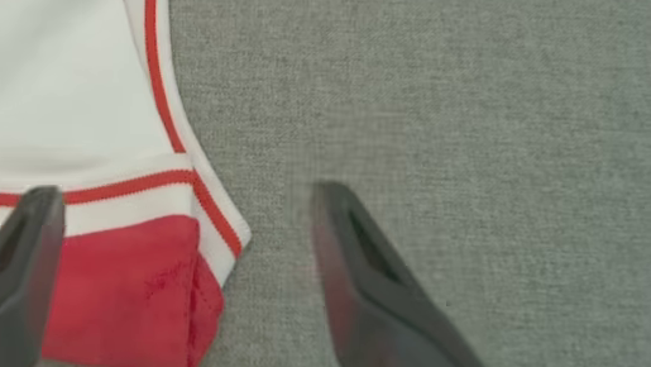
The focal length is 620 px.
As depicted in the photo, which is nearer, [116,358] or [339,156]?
[116,358]

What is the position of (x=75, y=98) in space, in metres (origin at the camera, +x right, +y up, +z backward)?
(-0.064, 0.022, -0.152)

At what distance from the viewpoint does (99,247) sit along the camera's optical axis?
5.54 inches

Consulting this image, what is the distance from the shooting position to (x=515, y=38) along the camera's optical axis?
0.216 m

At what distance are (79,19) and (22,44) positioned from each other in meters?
0.017

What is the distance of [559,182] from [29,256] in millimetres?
157

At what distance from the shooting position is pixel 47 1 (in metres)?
0.156

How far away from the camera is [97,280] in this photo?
0.453ft

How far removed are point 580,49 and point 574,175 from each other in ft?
0.152

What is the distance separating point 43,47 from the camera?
0.507ft

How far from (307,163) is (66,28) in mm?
77

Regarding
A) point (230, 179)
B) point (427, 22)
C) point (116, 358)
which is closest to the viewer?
point (116, 358)

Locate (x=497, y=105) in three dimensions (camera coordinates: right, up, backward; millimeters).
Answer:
(49, 23, -203)

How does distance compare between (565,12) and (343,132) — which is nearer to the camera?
(343,132)

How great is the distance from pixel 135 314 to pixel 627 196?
0.141 meters

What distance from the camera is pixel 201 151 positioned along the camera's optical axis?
6.73 inches

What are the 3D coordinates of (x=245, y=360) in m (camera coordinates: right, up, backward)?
(-0.020, -0.043, -0.155)

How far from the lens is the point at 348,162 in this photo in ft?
0.601

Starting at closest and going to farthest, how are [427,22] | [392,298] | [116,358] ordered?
[392,298], [116,358], [427,22]

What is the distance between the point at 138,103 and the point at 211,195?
0.031 meters

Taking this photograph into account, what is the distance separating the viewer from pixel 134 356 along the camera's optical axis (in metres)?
0.141

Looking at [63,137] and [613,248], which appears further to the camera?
[613,248]

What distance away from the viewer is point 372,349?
8.6 centimetres
